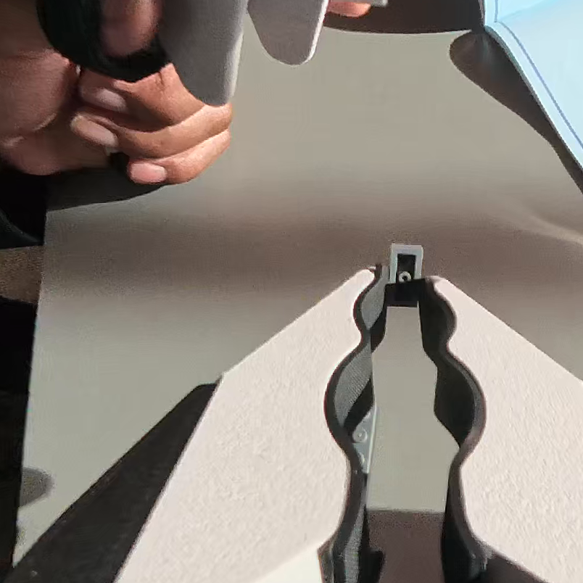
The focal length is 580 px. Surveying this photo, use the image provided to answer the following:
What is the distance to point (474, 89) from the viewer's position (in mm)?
260

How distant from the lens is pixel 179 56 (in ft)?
0.643

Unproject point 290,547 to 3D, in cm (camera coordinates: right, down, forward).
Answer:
(0.0, 3.1, 6.9)

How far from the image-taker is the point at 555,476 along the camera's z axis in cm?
7.3

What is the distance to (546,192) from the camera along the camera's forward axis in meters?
0.226

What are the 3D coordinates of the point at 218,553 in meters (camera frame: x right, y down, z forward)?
(-0.008, 0.031, 0.070)

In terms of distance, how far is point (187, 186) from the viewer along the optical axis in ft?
0.920

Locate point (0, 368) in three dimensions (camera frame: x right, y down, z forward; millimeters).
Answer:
(-122, 35, 287)

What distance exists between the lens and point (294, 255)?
0.810 ft

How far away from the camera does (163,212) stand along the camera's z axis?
27.7cm

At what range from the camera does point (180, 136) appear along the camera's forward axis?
0.249 m

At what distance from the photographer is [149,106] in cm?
23.1
